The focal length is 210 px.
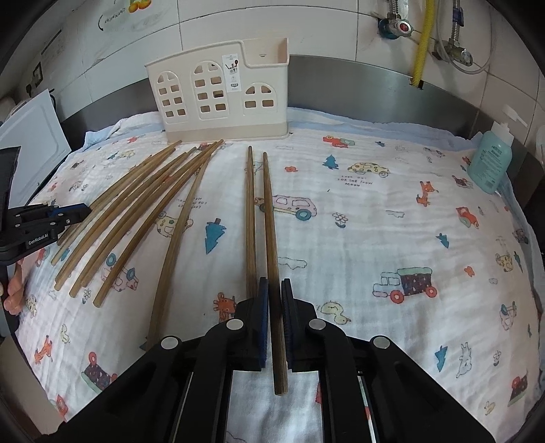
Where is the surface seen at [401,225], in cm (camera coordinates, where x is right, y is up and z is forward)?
(11.6, 0.6, 16.3)

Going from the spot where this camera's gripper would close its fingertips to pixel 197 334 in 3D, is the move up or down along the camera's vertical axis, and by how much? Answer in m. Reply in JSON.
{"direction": "down", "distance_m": 0.028}

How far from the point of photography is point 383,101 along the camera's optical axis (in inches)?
11.42

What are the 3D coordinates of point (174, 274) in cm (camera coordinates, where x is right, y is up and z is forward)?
(-7.1, -3.1, 14.0)

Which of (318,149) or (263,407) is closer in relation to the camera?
(263,407)

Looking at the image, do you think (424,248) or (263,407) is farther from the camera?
(424,248)

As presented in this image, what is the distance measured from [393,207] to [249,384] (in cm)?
18.8

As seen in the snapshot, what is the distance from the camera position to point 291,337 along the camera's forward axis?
69 millimetres

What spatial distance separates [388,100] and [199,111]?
1.069 feet

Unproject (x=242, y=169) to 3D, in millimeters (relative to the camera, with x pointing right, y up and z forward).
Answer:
(-32, 68, 220)

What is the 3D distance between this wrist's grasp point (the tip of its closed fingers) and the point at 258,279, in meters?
0.015

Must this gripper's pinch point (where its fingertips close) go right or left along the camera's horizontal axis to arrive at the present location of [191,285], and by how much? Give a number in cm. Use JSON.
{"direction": "left", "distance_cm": 5.7}

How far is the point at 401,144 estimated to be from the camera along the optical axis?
265 mm

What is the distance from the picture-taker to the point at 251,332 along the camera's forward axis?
0.070 meters

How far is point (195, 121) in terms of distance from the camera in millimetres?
249

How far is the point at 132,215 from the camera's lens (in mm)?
182

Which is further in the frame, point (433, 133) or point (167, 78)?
point (433, 133)

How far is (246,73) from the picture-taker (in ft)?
0.633

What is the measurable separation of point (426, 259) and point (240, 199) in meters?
0.173

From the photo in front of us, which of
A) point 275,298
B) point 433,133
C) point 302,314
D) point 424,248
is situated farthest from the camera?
point 433,133

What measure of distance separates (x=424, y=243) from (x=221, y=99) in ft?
0.904

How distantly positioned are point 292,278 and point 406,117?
38.9 centimetres

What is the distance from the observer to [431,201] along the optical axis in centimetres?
18.1

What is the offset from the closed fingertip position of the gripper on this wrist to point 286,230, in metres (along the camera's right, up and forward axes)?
(0.011, 0.038, 0.036)

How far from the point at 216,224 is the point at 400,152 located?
0.268m

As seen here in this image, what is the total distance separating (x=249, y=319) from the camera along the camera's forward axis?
7.8 centimetres

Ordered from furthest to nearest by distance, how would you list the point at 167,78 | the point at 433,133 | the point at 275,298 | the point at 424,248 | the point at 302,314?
the point at 433,133, the point at 167,78, the point at 424,248, the point at 275,298, the point at 302,314
